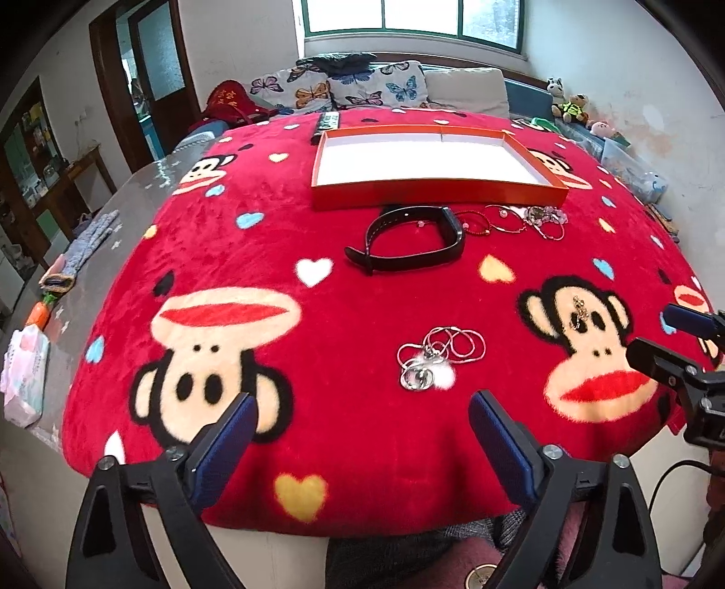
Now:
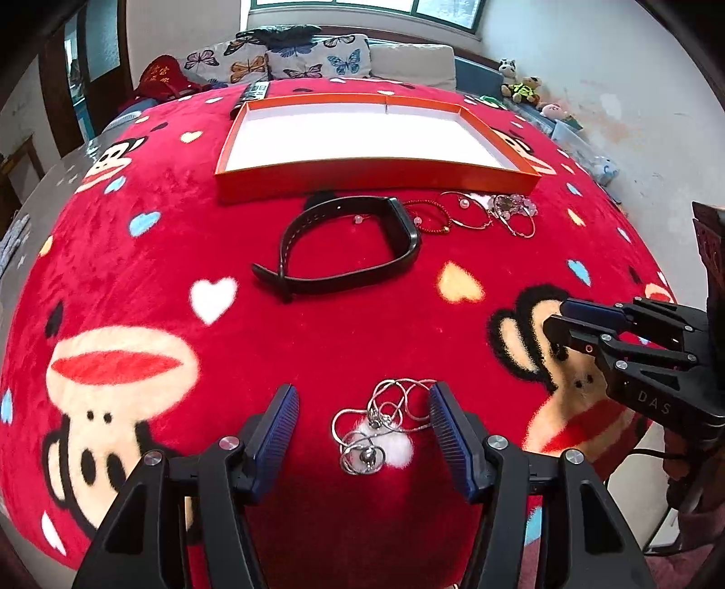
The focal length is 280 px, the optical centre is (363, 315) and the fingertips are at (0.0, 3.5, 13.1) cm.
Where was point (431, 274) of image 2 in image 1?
[474, 262]
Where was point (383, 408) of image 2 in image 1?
[435, 345]
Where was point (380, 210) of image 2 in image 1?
[436, 216]
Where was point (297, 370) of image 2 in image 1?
[375, 318]
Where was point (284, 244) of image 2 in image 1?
[368, 237]
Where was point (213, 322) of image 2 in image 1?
[313, 285]
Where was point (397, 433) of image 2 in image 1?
[444, 363]
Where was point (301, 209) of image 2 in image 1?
[376, 215]
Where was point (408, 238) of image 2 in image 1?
[456, 234]
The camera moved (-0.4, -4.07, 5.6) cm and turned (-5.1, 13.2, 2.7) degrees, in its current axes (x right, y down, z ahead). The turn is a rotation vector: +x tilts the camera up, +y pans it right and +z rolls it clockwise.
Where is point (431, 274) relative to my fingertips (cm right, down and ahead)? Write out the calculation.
In image 1: (474, 262)
Lens distortion: too large to triangulate
Estimated depth ≈ 16.8 cm
Right of the camera = (x - centre x) · depth / focal length = (431 - 363) · 16.8 / 280 = 4.1 cm
Down from the camera = (y - centre y) · depth / focal length = (274 - 315) · 16.8 / 280 = -2.5 cm
From the fingertips = (right, down, depth) - fingertips = (4.1, -2.5, 16.8) - (0.0, 3.5, 13.1) = (4.1, -6.0, 3.7) cm
Between the fingers? no
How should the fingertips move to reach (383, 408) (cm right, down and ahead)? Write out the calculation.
In image 1: (435, 345)
Lens distortion: small
Corrected for the turn = (435, 345) rotated by (5.1, -13.2, -2.7) degrees = (369, 318)
Shift in y = 318 - 408 = -90 px
Pixels from centre = 318 - 315 = 3 px
Depth = (focal length · move down - pixels from centre · move ahead) / shift = (280 · (-4.07) - 3 · 5.6) / (-90) = (-1139.6 - 16.8) / (-90) = -1156.4 / (-90) = 12.8 cm
Right of the camera ≈ 1.0 cm
Down from the camera ≈ 4.5 cm
From the fingertips = (right, down, depth) - fingertips = (1.0, 4.5, 12.8) - (0.0, 3.5, 13.1) = (1.0, 1.0, -0.3) cm
Between the fingers? yes
